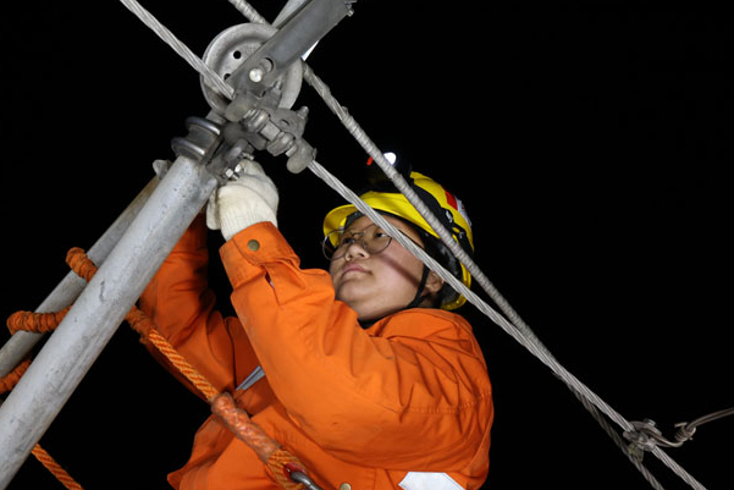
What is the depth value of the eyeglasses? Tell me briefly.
The eyeglasses appear at a camera distance of 7.4 ft.
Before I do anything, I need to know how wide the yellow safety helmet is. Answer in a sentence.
The true width of the yellow safety helmet is 0.8 ft.
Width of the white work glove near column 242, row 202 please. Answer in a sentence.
Width-wise, the white work glove near column 242, row 202 comes in at 0.4 ft.
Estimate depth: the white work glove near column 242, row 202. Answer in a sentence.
In camera coordinates, the white work glove near column 242, row 202 has a depth of 5.7 ft.
